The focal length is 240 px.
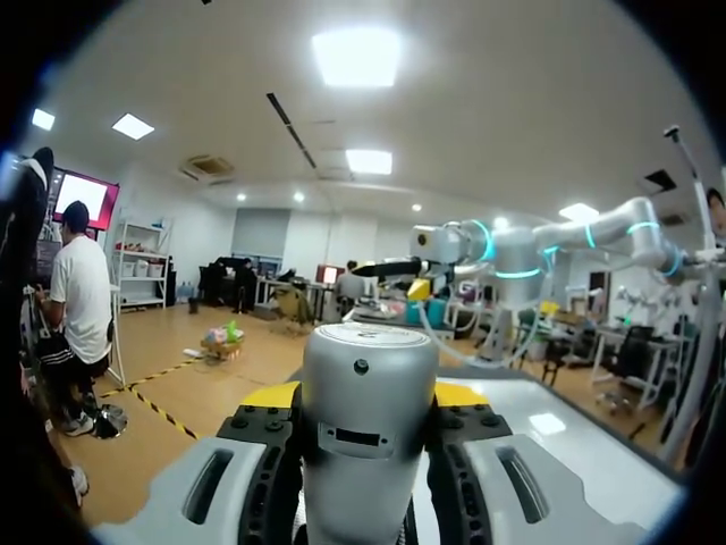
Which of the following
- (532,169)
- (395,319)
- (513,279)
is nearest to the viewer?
(513,279)

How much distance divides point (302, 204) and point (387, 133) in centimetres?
301.6

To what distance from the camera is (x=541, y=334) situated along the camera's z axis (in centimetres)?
176.9

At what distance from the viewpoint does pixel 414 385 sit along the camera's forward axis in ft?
0.235

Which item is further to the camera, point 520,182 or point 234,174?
point 234,174

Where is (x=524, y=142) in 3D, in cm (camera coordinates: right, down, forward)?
(167.0, -148.7, 185.8)

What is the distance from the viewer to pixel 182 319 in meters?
2.977

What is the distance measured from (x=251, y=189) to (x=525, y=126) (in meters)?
4.576

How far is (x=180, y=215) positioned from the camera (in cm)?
366.3

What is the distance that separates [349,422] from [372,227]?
503.9 centimetres

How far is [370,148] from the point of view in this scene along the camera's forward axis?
271.4 cm

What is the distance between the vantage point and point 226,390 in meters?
1.540

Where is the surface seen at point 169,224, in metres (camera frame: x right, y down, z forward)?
(-3.887, -1.108, 3.393)

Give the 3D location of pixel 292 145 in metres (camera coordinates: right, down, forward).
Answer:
(-1.014, -1.784, 2.700)

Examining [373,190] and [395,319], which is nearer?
[395,319]

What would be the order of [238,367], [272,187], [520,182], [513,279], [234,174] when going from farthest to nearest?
[272,187] > [234,174] > [520,182] > [238,367] > [513,279]

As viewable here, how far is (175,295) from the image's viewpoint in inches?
146.99

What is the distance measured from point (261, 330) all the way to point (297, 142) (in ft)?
9.179

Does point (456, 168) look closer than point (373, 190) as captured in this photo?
Yes

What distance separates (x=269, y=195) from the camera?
4.453 metres

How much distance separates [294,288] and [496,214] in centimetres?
389.1

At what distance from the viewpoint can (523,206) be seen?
11.387 ft

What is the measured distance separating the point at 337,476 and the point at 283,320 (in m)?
4.246
